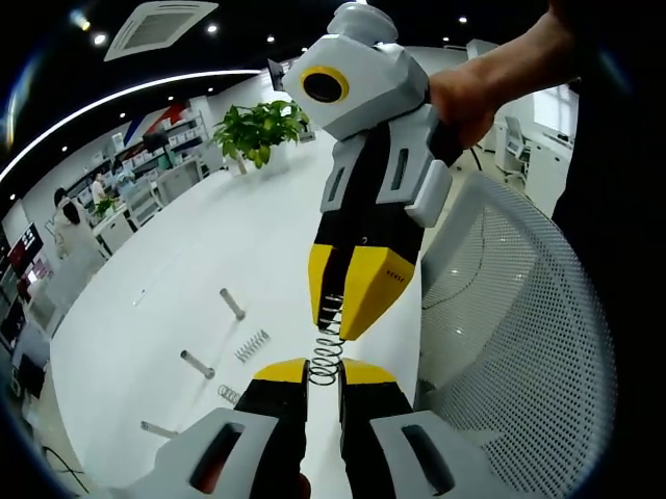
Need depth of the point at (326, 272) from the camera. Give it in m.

That's 0.119 metres.

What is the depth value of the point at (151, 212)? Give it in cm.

Its depth is about 217.0 centimetres.

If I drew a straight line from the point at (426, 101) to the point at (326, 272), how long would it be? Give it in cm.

Roughly 11.8 centimetres in a straight line.

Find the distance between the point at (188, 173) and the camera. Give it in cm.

Maybe 158.3 centimetres.

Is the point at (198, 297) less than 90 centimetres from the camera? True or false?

True

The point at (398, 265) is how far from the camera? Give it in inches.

Maybe 3.7 inches.

